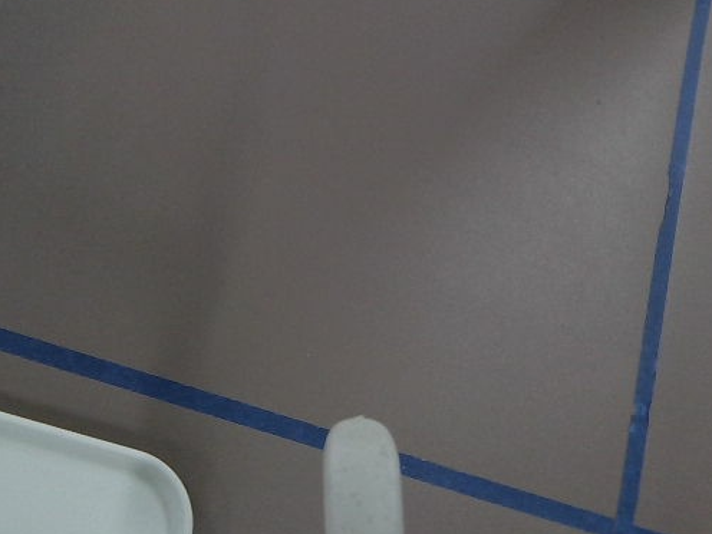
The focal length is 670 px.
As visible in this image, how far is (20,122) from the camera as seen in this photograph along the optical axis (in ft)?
1.066

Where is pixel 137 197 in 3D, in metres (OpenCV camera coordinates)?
(-0.108, -0.034, 0.326)

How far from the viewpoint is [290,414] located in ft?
1.023

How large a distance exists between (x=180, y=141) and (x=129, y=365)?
4.56 inches

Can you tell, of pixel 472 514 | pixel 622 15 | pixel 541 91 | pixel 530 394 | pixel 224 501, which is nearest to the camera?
pixel 224 501

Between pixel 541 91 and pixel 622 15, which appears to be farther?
pixel 622 15

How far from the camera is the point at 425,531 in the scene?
1.015 ft

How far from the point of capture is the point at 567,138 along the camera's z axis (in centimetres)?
38.2

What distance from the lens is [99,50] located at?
0.343 meters

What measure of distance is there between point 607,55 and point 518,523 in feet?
0.881

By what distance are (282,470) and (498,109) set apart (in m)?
0.226

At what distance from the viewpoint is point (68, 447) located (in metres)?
0.282

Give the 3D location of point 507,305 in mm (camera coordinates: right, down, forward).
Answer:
(78, 20, 348)

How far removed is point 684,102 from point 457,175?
15.0 cm

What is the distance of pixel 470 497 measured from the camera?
1.043 ft

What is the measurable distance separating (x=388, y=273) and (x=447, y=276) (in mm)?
31

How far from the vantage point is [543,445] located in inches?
13.06

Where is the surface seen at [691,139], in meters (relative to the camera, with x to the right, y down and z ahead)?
(0.192, -0.073, 0.397)

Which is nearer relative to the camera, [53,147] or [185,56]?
[53,147]

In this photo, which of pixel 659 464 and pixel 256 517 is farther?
pixel 659 464

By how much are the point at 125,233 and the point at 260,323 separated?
79mm

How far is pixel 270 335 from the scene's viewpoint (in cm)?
32.0

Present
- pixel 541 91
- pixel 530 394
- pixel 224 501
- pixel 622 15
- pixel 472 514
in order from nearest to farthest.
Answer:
pixel 224 501 < pixel 472 514 < pixel 530 394 < pixel 541 91 < pixel 622 15
